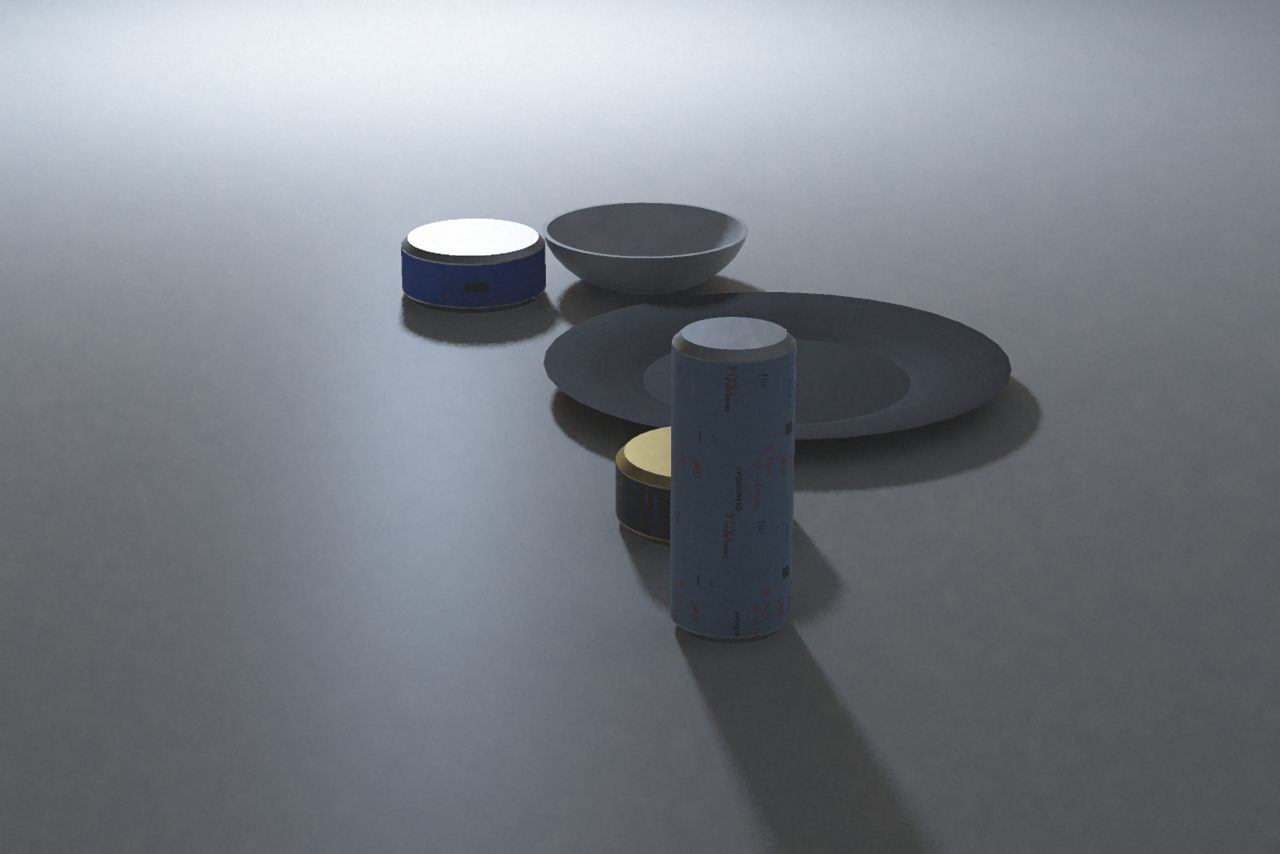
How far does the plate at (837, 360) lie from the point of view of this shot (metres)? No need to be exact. 1.7 m
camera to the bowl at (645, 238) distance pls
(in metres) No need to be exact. 1.9 m
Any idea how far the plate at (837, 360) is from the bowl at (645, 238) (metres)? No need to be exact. 0.2 m
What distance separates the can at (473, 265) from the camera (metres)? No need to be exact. 1.7 m
